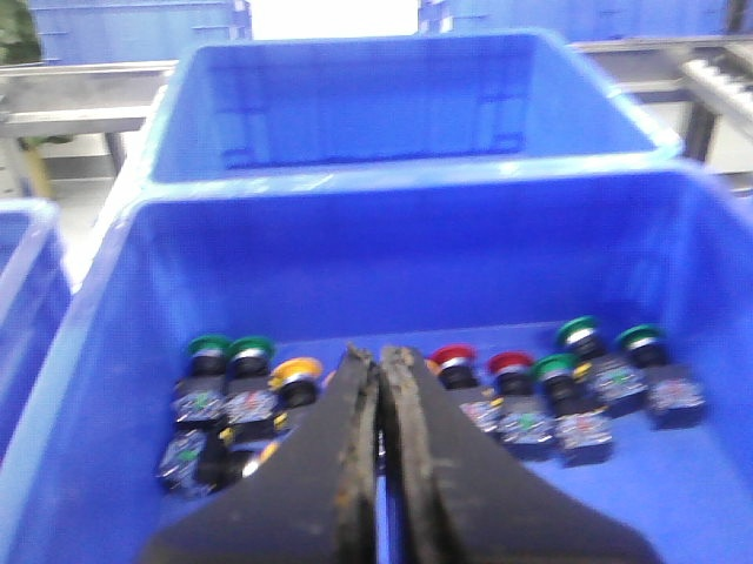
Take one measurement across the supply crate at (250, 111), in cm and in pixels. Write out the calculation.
True size ≈ 43.0 cm
Edges: (155, 119), (626, 95)
Size in pixels = √((626 − 155)² + (119 − 95)²) = 472 px
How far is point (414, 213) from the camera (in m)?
0.432
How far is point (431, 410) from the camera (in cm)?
8.9
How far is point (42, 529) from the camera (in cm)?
24.7
